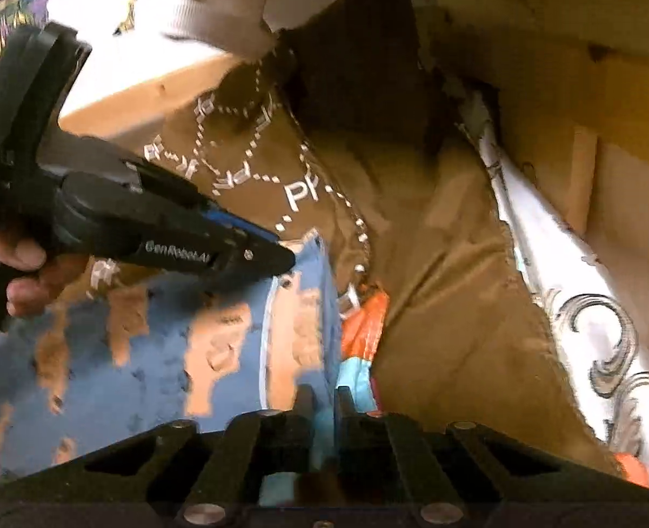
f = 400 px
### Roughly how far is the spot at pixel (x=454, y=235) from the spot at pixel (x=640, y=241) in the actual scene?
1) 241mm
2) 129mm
2

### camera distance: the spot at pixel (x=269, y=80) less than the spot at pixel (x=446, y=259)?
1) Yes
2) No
2

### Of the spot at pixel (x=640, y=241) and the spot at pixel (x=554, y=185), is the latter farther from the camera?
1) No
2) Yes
2

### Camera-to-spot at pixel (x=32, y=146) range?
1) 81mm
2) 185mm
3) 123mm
3

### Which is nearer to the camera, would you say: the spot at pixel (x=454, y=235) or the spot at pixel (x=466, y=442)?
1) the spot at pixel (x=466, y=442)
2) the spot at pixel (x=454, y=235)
1

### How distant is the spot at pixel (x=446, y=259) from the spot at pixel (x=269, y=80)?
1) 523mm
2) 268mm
2

